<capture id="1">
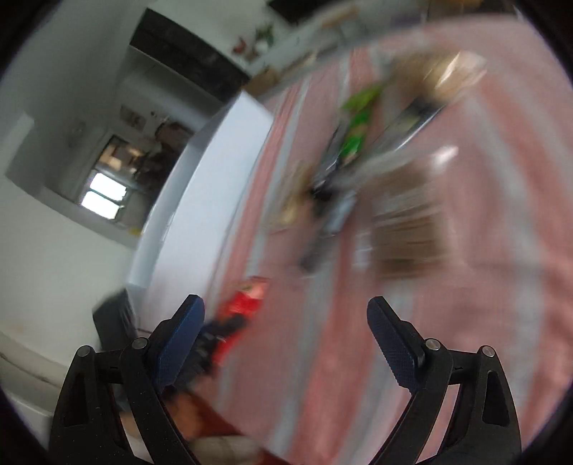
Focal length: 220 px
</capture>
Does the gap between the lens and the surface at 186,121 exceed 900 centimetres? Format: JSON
{"estimate": false}
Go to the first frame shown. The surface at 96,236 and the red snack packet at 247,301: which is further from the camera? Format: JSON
{"estimate": "surface at 96,236"}
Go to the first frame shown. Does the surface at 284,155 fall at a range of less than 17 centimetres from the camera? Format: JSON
{"estimate": false}
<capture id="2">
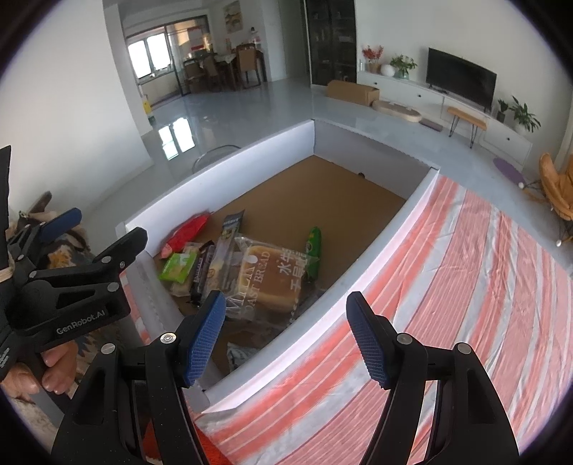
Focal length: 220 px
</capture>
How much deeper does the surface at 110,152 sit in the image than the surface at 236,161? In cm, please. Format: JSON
{"estimate_cm": 99.1}
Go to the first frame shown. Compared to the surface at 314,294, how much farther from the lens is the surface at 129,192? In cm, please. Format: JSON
{"estimate_cm": 395.8}
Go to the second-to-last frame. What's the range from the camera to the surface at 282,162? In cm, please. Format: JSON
{"estimate_cm": 30.2}
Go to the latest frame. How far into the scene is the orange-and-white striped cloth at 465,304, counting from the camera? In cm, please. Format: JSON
{"estimate_cm": 25.2}
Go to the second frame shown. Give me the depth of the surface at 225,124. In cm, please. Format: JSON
{"estimate_cm": 219.6}
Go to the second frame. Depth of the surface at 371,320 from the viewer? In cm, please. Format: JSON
{"estimate_cm": 9.0}
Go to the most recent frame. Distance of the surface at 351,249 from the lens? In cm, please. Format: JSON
{"estimate_cm": 34.6}
